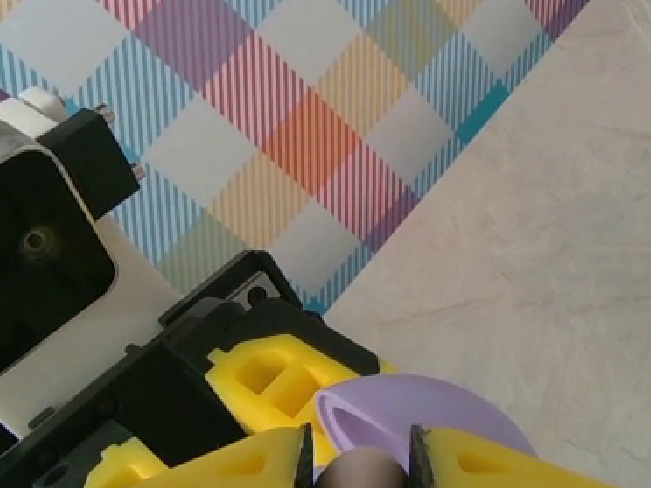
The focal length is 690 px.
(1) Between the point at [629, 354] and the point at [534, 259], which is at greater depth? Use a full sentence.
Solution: Given the point at [629, 354] and the point at [534, 259], the farther one from the lens is the point at [534, 259].
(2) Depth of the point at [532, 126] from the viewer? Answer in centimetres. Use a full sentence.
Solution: From the lens, the point at [532, 126] is about 69.8 cm away.
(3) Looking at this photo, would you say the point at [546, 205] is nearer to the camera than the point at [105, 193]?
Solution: No.
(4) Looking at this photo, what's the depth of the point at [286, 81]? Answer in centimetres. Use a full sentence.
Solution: Relative to the camera, the point at [286, 81] sits at a depth of 72.9 cm.
